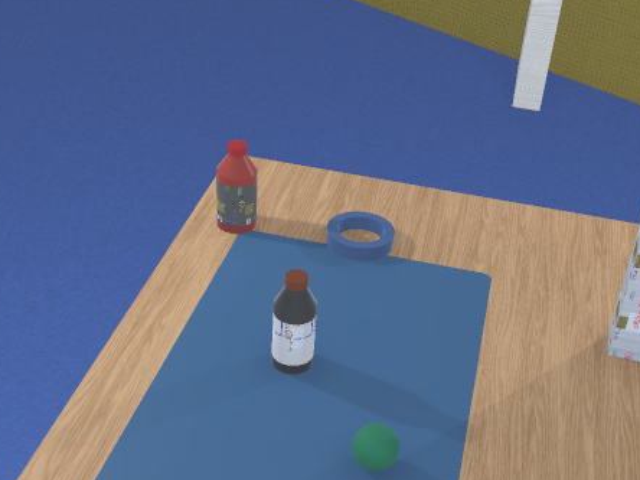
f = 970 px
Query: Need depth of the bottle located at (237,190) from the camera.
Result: The bottle located at (237,190) sits about 1.53 m away.
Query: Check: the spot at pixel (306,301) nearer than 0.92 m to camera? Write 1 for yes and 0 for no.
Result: 0
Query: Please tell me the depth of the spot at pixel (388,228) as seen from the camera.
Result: About 1.57 m from the camera.
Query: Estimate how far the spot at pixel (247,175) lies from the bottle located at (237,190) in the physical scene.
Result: Best guess: 0.03 m.
